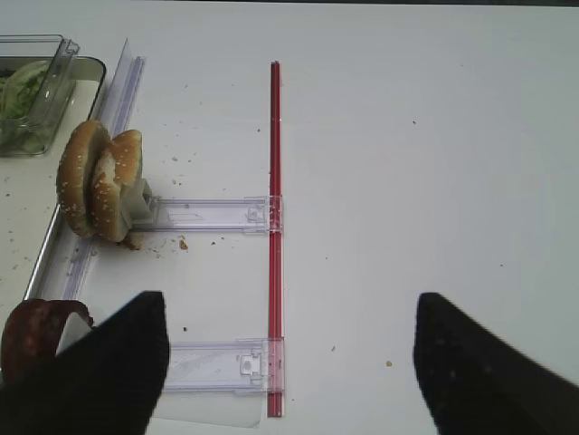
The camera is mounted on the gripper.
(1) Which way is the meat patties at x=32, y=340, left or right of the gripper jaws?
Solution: left
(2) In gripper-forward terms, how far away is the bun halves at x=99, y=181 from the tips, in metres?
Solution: 0.213m
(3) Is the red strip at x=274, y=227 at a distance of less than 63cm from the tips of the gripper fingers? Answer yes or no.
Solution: yes
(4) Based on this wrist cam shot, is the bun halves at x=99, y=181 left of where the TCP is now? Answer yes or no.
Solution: yes
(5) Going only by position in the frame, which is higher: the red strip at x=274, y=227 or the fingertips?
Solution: the red strip at x=274, y=227
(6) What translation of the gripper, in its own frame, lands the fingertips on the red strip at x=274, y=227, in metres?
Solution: left: 0.014m / down: 0.094m / forward: 0.266m
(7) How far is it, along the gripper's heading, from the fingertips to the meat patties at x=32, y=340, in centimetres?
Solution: 12.5cm
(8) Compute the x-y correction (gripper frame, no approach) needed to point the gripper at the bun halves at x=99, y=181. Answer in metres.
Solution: left: 0.141m / down: 0.031m
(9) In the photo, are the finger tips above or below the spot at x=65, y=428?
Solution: above
